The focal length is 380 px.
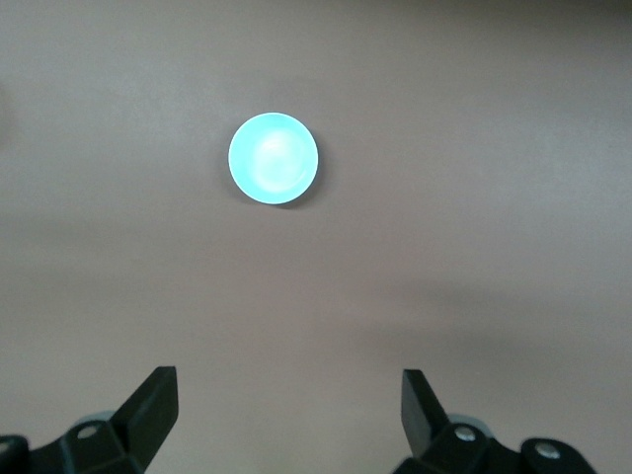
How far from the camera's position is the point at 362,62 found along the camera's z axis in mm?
532

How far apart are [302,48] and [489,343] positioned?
513 millimetres

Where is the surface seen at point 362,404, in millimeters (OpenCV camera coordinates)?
(70, 262, 601)

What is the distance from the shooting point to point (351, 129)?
54.5cm

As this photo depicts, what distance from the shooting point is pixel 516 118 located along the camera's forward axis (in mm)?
537

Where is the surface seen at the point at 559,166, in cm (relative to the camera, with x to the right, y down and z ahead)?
(34.6, -10.4, 54.4)

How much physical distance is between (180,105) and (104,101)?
111 mm

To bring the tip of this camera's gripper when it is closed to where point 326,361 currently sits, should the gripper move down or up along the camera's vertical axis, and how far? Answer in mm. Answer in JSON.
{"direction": "down", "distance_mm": 132}

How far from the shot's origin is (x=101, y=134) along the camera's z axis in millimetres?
552

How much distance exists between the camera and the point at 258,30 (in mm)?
529

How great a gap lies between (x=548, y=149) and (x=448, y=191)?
152 millimetres

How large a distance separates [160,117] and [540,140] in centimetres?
54.5

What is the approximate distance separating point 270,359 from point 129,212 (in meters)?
0.31

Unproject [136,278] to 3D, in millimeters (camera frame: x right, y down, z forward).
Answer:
(-278, 62, 581)

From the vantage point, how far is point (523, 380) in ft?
1.93

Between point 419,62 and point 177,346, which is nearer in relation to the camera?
point 419,62

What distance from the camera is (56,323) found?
1.949ft

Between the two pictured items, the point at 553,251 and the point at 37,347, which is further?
the point at 37,347

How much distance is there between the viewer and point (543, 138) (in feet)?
1.77

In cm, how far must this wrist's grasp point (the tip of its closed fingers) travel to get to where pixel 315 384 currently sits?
46.6

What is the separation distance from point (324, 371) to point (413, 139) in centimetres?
37.4

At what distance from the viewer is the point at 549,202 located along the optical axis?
55.1 cm

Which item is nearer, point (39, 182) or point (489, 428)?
point (39, 182)

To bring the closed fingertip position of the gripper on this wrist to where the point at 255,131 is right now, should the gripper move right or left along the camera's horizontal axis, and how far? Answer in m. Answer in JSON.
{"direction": "left", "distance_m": 0.078}

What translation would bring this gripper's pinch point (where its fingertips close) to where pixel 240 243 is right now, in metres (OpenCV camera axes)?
(-0.105, -0.052, 0.406)
